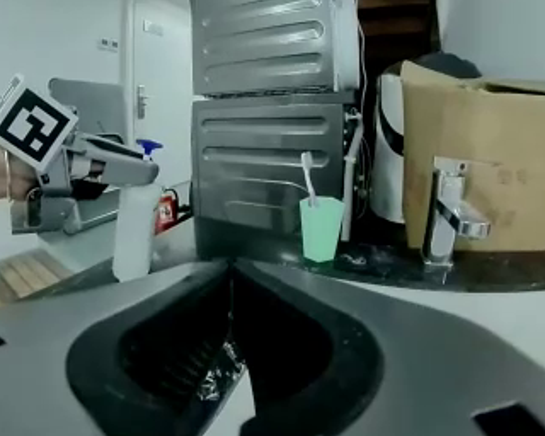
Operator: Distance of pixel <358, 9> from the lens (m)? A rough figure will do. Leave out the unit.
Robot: 1.5
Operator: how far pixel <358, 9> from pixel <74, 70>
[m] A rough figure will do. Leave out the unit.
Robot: 2.3
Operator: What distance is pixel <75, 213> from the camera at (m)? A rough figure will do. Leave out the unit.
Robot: 1.5
